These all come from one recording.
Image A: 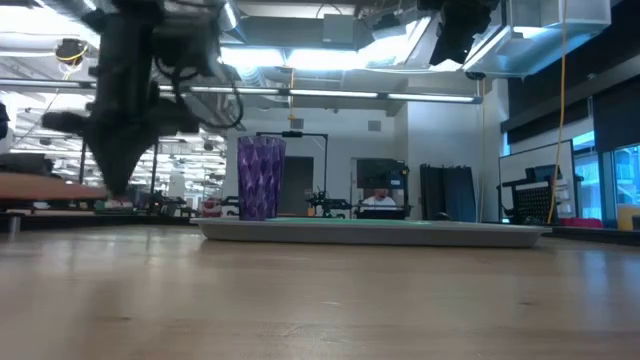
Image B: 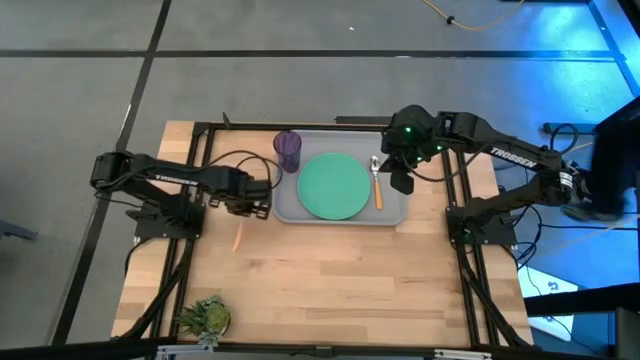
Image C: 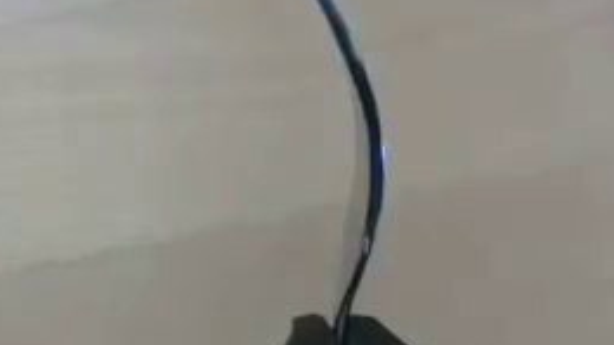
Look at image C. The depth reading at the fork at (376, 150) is 6 inches.
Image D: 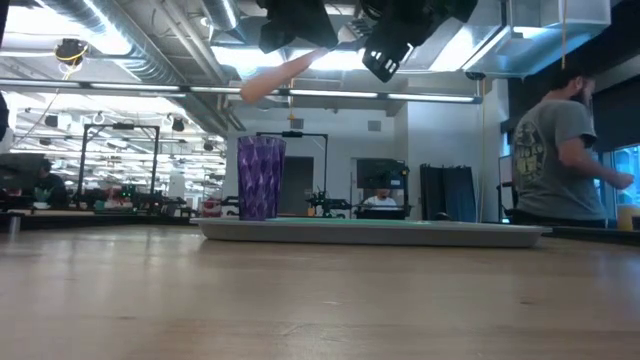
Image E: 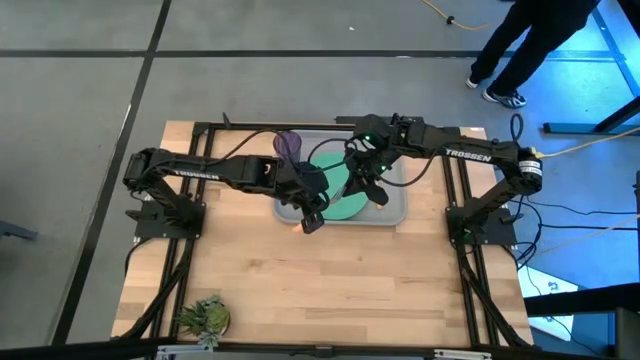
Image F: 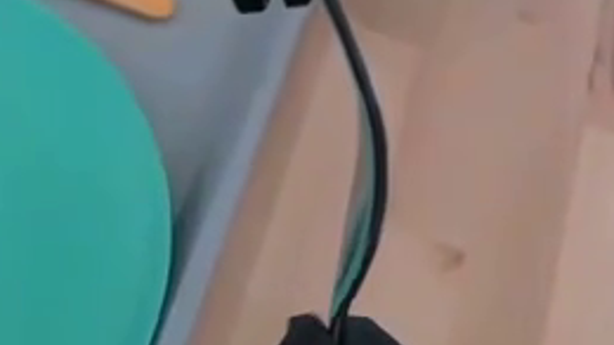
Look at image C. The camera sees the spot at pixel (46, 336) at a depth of 6 inches.
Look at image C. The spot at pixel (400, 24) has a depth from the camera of 6 inches.
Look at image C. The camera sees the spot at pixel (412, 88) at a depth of 6 inches.
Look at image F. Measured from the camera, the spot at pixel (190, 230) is 13 inches away.
